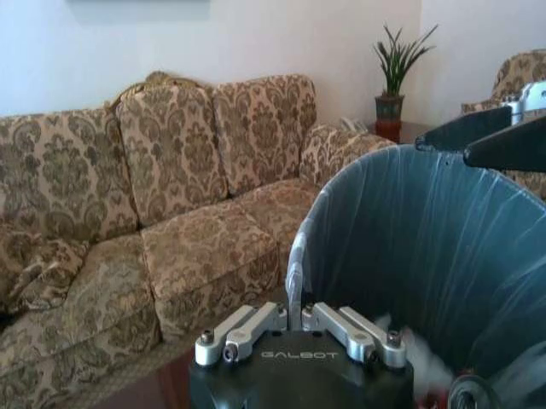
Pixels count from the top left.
Am I right that pixel (389, 161) is closer to the camera than pixel (202, 250), or not? Answer: Yes.
How far from the camera would you say pixel (308, 231) is? A rough figure will do. Answer: Close to 0.2 m.
What's the spatial distance between pixel (200, 209) and pixel (219, 172)? A rough figure will do. Answer: Approximately 0.2 m.
please estimate depth for pixel (335, 134)
A rough figure will do. Answer: Around 1.8 m.
Is pixel (444, 27) nearer the camera than pixel (219, 172) is? Answer: No.
Compute the norm of the vector from pixel (389, 161) to pixel (335, 134). A rough figure will do. Answer: ~1.6 m
